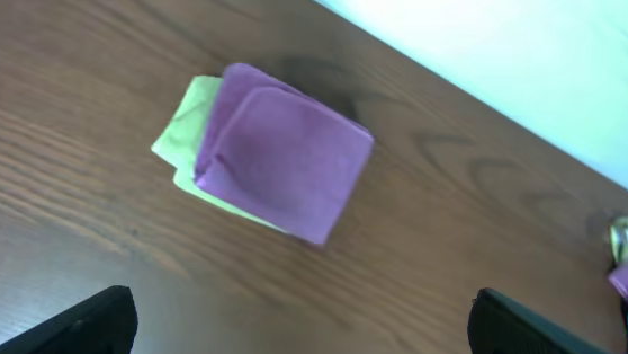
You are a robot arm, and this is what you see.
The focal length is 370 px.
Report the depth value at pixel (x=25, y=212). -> It's about 30.0 centimeters away.
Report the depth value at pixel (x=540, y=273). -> It's about 52.2 centimeters away.
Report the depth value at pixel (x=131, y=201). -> It's about 33.4 centimeters away.
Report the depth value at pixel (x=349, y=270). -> It's about 40.9 centimeters away.
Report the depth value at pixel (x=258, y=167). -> It's about 31.6 centimeters away.
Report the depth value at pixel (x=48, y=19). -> It's about 33.1 centimeters away.
